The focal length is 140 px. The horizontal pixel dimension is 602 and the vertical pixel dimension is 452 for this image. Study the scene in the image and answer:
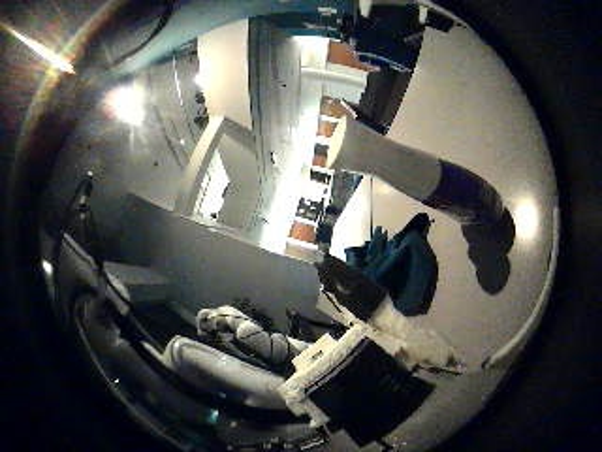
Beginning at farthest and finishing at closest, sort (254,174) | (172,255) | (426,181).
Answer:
(254,174)
(172,255)
(426,181)

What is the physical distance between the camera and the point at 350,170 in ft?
0.384

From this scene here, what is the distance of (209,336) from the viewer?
358 mm

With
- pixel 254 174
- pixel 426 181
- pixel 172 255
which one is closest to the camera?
pixel 426 181

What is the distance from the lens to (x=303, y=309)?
6.810 ft

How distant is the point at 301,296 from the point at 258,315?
31.47 inches

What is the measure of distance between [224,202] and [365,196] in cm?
339.0

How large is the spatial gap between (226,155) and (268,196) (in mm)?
1540

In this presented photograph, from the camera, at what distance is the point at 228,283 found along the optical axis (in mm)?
2071

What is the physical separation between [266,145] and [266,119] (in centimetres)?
66.7

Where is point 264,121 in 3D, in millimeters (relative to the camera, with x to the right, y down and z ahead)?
(-851, -2419, 2879)

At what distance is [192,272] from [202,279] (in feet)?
0.758

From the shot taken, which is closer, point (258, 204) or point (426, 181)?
point (426, 181)

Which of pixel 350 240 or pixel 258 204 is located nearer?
pixel 350 240

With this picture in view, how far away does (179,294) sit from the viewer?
198.6 centimetres

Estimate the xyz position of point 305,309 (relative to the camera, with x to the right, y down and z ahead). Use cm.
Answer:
(9.2, 140.7, 207.7)

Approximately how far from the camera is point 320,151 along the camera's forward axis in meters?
5.007

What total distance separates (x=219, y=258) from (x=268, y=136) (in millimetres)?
3070

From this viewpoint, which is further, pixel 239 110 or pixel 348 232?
pixel 239 110

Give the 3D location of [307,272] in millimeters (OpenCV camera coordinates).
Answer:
(118, 770, 2148)

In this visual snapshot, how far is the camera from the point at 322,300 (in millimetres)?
978

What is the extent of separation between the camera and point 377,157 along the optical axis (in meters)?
0.100

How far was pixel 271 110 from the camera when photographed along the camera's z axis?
2.933 m
